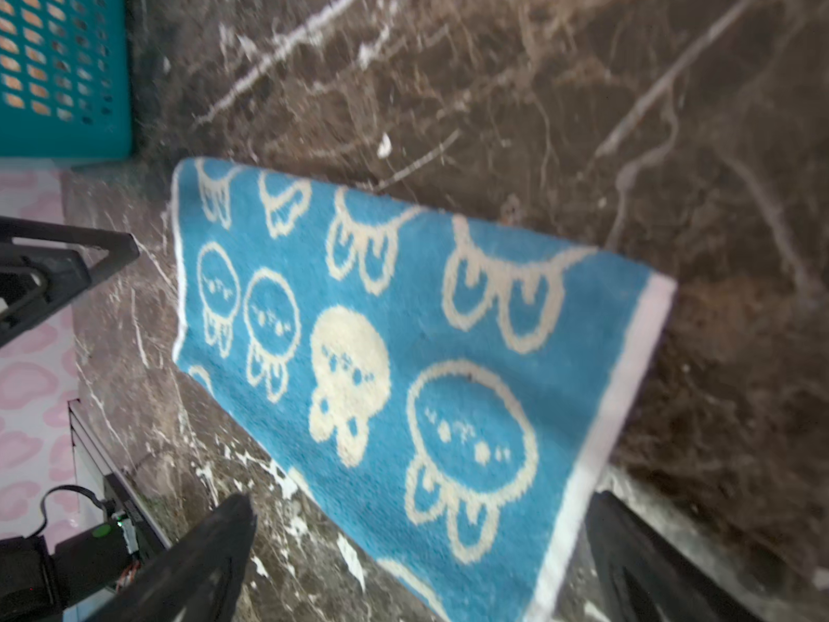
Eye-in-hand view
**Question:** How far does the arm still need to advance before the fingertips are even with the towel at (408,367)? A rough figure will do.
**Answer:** It's 0.05 m.

